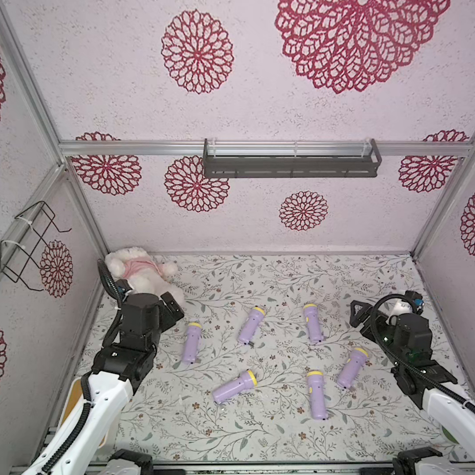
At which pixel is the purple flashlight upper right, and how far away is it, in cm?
(311, 311), 102.6 cm
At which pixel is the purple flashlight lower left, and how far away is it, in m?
(249, 380), 0.885 m
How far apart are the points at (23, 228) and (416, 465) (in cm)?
100.1
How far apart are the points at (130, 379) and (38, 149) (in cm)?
73.0
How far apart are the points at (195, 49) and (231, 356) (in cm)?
79.3
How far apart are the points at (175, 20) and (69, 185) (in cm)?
55.8
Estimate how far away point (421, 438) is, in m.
0.831
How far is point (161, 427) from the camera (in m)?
0.845
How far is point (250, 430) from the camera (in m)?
0.839
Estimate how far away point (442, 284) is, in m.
1.133
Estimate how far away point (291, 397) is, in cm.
89.2
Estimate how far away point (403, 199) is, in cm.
110.2
